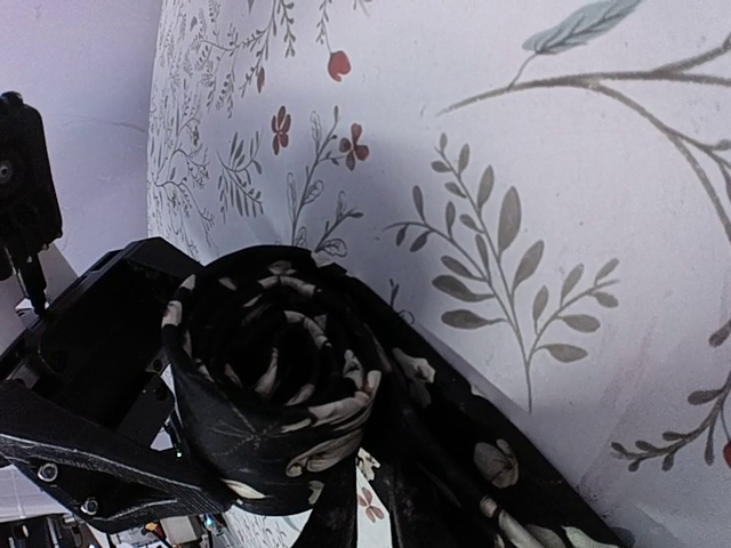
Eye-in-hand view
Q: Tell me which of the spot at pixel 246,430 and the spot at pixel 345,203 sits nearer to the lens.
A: the spot at pixel 246,430
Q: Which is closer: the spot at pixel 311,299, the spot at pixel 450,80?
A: the spot at pixel 450,80
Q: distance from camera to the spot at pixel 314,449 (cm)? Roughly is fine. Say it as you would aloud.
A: seven centimetres
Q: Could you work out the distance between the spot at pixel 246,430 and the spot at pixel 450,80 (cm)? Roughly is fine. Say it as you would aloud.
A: eight centimetres
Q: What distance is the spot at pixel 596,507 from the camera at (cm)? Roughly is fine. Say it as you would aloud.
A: six centimetres
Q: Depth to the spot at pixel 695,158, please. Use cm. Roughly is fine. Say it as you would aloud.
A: four centimetres
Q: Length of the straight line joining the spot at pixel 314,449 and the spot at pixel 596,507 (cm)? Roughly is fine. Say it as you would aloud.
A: six centimetres
